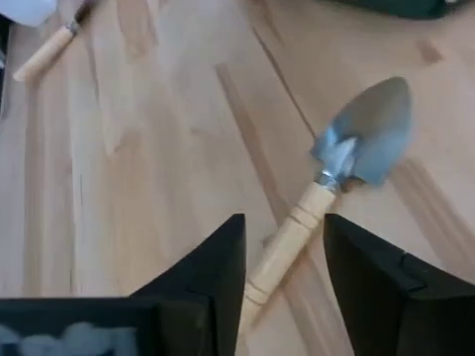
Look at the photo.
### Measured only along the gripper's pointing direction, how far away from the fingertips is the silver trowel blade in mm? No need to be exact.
81

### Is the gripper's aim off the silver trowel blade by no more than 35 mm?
No.

